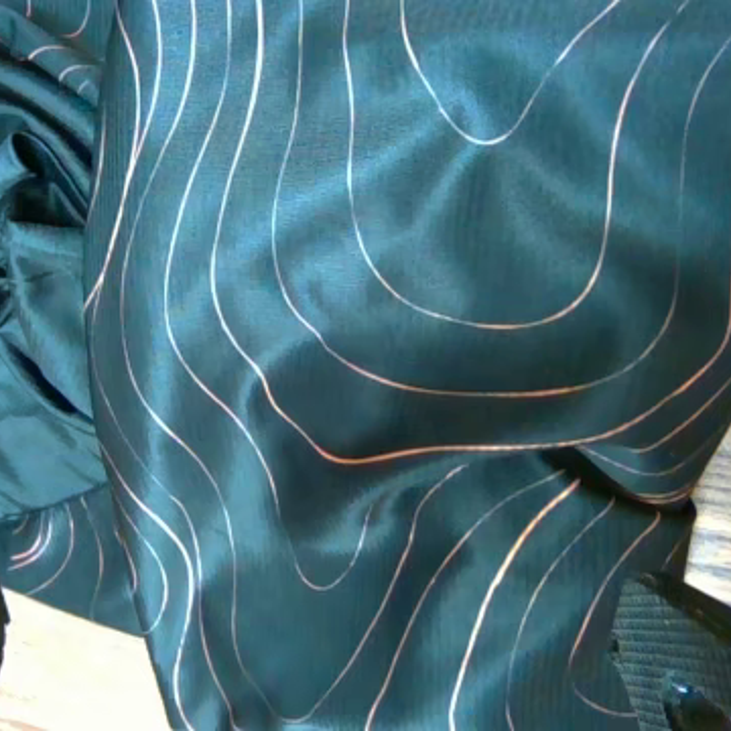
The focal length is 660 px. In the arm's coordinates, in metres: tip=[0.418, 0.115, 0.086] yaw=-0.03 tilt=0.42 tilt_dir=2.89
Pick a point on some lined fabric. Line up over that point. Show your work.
Lined fabric: at (370, 252)
Going straight down, the gripper lands at: (423, 431)
Offset right in the picture ~ -0.013 m
Offset up in the picture ~ 0.040 m
Picture right, in the arm's axes = (cos(yaw), sin(yaw)) = (cos(-0.03), sin(-0.03)) = (1.000, -0.030)
Picture up, in the arm's axes = (-sin(yaw), cos(yaw)) = (0.030, 1.000)
Move = offset right * picture right + offset up * picture up = -0.013 * (1.000, -0.030) + 0.040 * (0.030, 1.000) = (-0.012, 0.040) m
New position = tip + move = (0.418, 0.115) + (-0.012, 0.040) = (0.406, 0.155) m
Length of the move = sqrt((-0.012)**2 + 0.040**2) = 0.042 m
Already lined up (within 0.02 m)? 0.042 >= 0.02, so no
